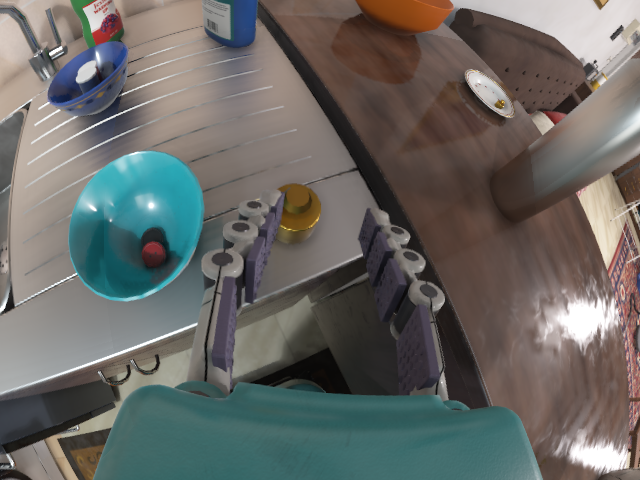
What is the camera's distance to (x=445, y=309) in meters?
0.24

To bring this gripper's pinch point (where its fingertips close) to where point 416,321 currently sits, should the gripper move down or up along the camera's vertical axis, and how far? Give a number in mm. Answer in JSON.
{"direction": "down", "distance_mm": 33}

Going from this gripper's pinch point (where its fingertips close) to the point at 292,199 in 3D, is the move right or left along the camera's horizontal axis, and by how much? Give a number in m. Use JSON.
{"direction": "left", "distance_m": 0.022}

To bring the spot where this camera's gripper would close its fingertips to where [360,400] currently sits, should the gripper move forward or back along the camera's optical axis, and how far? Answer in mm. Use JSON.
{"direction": "back", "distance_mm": 102}

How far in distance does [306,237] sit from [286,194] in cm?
5.3

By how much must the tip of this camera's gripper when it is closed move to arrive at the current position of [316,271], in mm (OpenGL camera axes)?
(-5, -34, -98)

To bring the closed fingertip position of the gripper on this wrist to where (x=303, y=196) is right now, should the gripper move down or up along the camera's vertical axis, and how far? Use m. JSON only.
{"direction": "up", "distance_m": 0.028}

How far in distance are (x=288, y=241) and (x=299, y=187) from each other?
55mm

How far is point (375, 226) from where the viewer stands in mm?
143

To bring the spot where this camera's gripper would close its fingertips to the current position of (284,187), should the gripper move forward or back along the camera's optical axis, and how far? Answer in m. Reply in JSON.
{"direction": "forward", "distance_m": 0.078}

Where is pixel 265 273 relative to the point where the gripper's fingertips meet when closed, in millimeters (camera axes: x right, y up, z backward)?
(-50, -35, -89)

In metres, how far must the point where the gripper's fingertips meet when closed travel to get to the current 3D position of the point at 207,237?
0.14

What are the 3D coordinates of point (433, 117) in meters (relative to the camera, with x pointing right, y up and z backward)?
(0.148, 0.160, -0.314)

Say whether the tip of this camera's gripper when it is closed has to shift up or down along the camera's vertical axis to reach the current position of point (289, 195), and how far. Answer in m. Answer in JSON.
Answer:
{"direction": "up", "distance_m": 0.029}

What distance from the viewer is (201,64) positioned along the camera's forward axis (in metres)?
0.30

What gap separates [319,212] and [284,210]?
2.9 centimetres

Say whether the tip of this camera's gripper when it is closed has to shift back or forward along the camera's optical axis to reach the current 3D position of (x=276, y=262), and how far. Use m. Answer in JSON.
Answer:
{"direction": "forward", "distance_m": 0.094}

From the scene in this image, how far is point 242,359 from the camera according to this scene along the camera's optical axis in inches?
39.43

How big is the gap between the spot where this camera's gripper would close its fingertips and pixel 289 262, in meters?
0.10

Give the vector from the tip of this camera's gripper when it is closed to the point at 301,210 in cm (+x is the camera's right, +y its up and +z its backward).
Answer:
(-1.6, 1.7, -5.9)
